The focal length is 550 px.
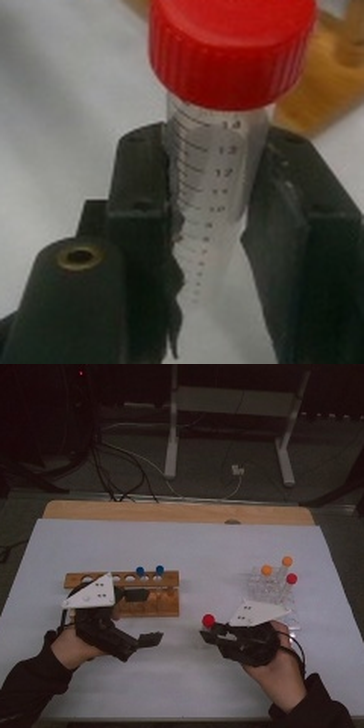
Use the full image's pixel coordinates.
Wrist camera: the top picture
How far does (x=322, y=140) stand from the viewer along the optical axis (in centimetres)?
25.1

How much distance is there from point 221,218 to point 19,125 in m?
0.190

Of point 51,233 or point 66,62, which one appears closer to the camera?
point 51,233

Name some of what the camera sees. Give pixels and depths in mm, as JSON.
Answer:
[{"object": "red cap", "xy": [231, 24], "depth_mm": 52}]

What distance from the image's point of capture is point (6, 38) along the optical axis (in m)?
0.291

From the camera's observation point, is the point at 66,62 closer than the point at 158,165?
No

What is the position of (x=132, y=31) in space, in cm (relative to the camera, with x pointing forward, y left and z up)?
(29.2, 2.7, 8.2)

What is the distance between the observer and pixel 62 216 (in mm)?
232

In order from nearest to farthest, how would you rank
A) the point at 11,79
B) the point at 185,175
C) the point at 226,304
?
the point at 185,175
the point at 226,304
the point at 11,79

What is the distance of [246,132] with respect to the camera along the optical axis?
0.072m

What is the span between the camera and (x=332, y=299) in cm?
7.9

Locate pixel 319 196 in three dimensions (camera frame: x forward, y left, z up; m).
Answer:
(0.079, -0.019, -0.002)

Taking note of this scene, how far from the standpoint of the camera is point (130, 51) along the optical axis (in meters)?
0.283

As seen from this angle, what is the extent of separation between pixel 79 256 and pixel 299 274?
3.0cm

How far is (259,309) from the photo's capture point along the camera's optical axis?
21.0 cm

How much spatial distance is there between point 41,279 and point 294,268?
3.4 cm

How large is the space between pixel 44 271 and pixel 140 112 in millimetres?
199

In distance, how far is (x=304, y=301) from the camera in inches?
3.11
